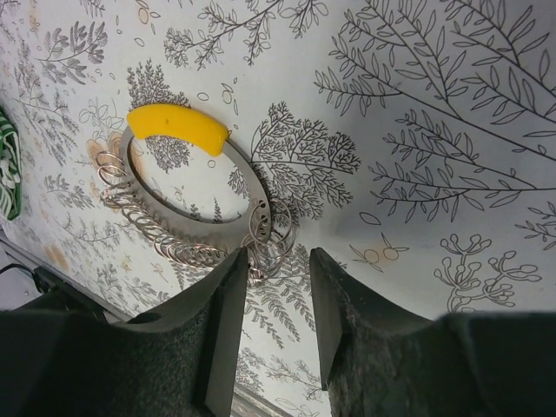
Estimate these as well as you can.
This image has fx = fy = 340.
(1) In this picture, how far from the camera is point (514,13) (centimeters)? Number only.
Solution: 8.7
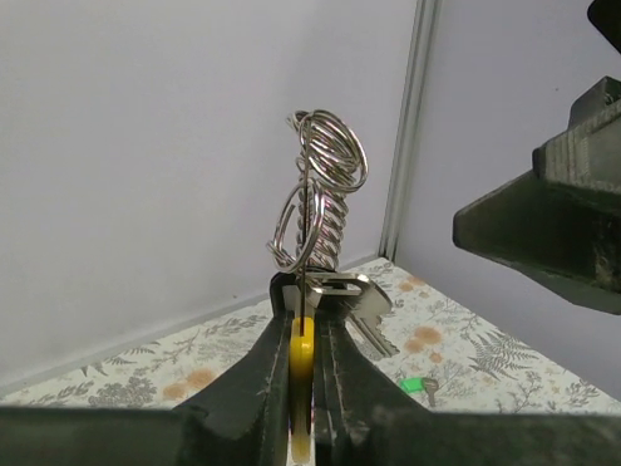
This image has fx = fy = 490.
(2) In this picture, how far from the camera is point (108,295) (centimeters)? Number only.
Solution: 69.4
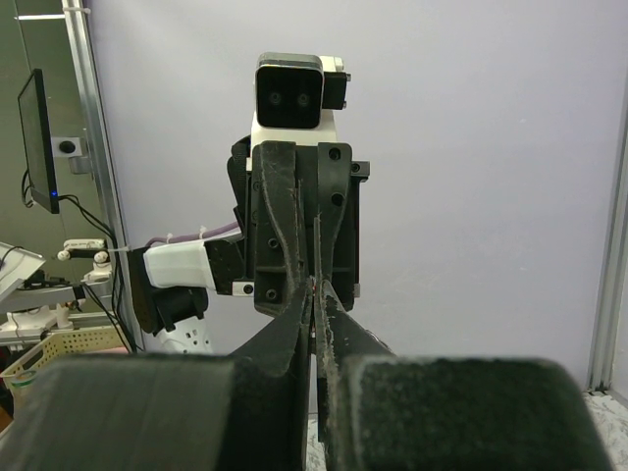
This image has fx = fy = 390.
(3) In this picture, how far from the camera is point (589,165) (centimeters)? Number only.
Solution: 76.7
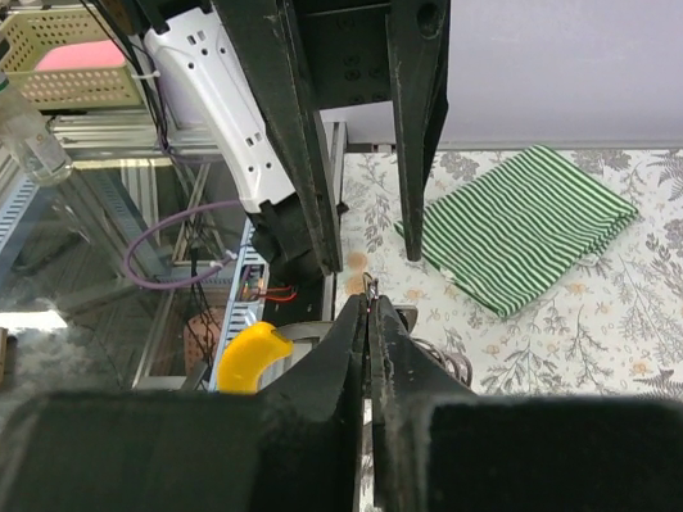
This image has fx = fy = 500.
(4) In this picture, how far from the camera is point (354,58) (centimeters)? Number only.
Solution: 18.6
